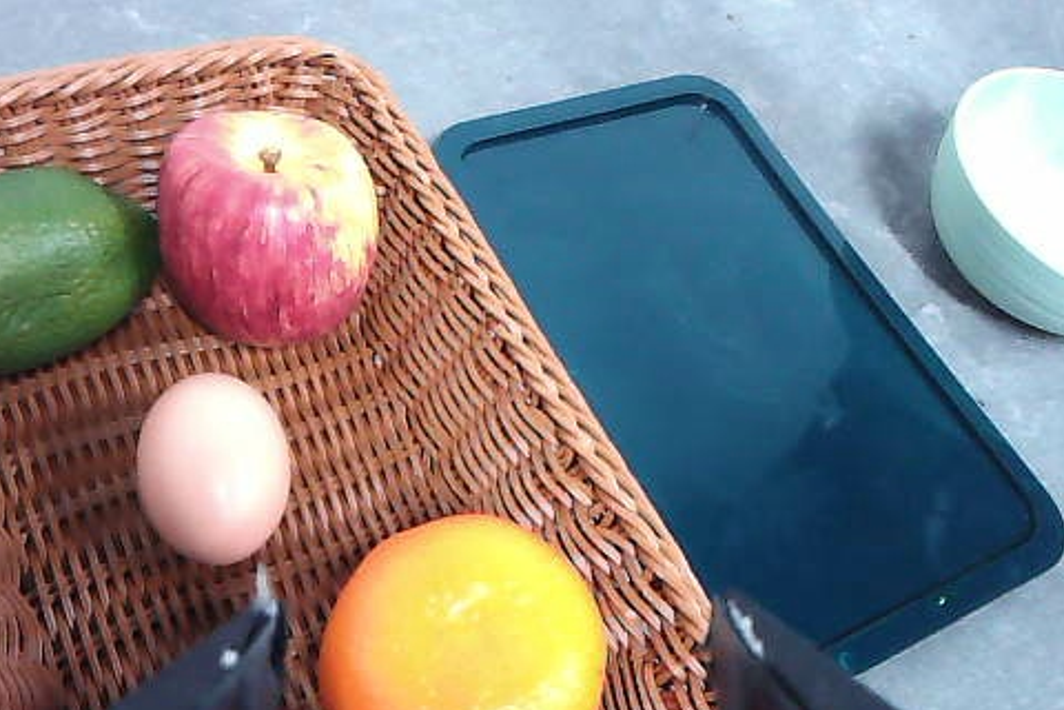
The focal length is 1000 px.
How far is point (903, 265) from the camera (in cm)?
46.5
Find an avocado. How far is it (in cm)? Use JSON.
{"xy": [16, 267], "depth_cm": 29.5}
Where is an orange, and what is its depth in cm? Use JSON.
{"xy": [462, 664], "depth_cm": 25.2}
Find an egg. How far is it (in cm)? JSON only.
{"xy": [216, 469], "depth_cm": 28.7}
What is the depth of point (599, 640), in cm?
27.1
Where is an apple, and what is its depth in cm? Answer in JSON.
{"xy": [269, 222], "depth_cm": 30.2}
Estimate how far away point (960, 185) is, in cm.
44.1
